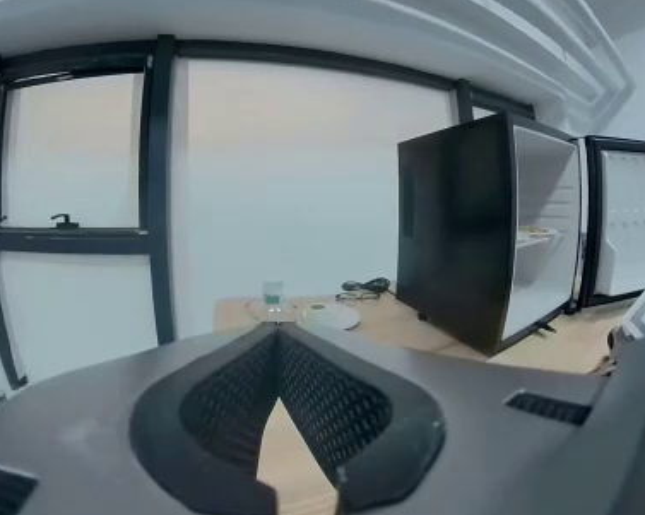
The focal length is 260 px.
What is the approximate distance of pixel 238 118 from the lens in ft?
3.138

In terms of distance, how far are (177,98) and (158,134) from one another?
213 mm

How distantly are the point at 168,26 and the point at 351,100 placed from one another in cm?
90.9

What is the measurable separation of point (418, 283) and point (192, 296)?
886 millimetres

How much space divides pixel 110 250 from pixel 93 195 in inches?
9.86

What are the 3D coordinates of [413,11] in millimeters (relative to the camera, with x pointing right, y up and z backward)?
(482, 1081, -849)

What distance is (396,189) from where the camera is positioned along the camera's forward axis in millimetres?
1301

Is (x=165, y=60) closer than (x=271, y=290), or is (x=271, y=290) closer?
(x=271, y=290)

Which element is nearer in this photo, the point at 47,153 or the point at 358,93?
the point at 47,153

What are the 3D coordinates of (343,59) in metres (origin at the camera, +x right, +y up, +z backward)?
(0.140, 0.952, -1.039)

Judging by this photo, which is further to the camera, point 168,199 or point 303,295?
point 303,295

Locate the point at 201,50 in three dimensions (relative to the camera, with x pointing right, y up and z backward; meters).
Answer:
(-0.500, 0.880, -0.795)

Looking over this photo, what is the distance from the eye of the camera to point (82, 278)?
828 mm

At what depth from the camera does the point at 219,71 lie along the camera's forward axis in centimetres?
87.6

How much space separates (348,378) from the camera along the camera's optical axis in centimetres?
8.3

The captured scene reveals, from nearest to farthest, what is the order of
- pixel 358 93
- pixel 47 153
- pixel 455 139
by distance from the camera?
pixel 455 139 < pixel 47 153 < pixel 358 93

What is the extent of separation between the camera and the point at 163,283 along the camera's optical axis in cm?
92.3

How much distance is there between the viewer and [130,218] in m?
0.875

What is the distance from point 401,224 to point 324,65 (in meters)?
0.886

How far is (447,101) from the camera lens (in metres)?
1.351

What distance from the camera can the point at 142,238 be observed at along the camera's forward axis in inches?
34.26

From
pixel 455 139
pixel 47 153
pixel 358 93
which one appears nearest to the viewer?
pixel 455 139

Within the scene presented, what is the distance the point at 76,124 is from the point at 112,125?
0.581ft
